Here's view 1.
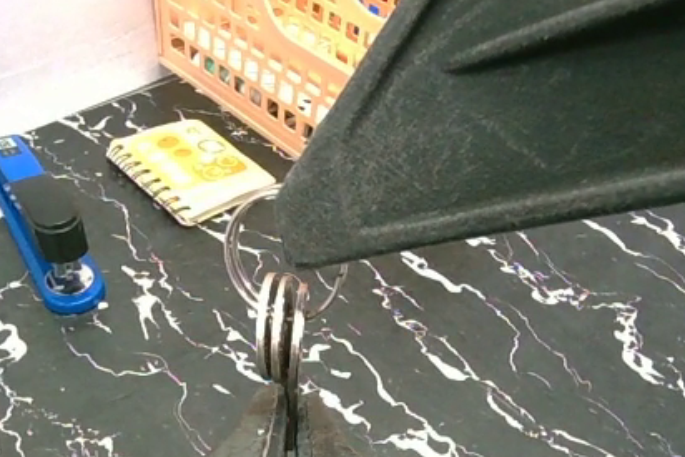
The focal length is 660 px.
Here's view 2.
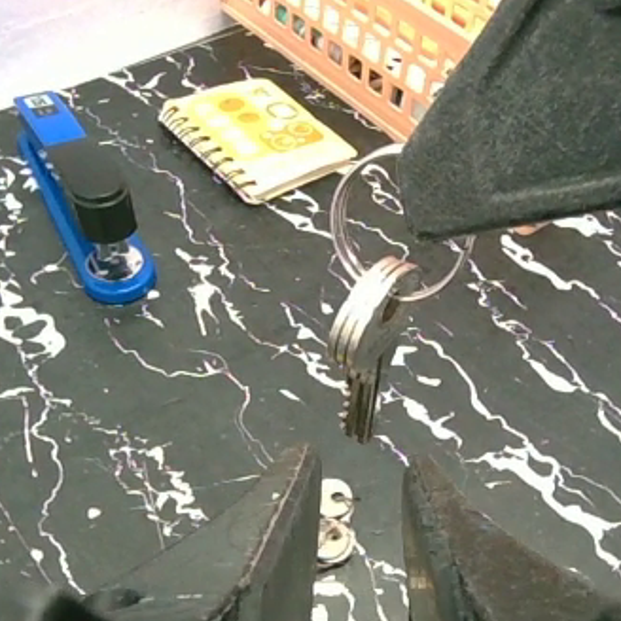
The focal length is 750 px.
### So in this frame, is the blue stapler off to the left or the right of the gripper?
left

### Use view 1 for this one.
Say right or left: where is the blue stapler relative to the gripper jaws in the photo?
left

